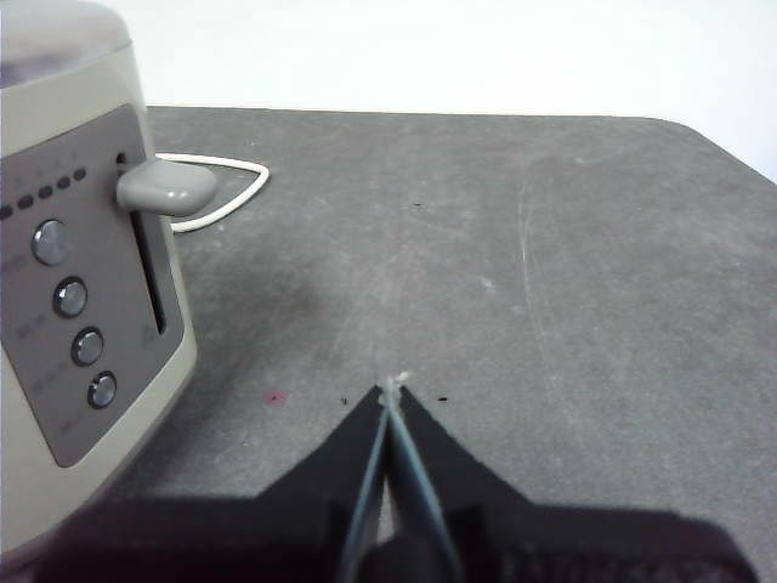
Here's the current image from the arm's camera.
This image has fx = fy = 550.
how to center the jaws on the grey lever button located at (160, 187)? left or right, up or down, how much 8.2 cm left and 3.6 cm up should do it.
What forward distance along the gripper's pointing direction separates the fingertips from the grey lever button located at (160, 187)? Looks like 7.6 cm.
